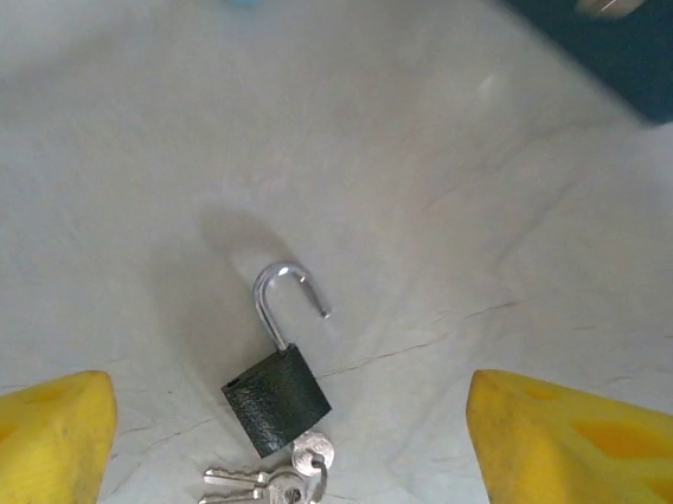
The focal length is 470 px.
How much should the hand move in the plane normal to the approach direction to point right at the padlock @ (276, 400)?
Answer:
0.004 m to the left and 0.058 m down
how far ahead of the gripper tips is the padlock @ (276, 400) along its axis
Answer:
0.053 m
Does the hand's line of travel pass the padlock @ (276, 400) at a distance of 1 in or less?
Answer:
no
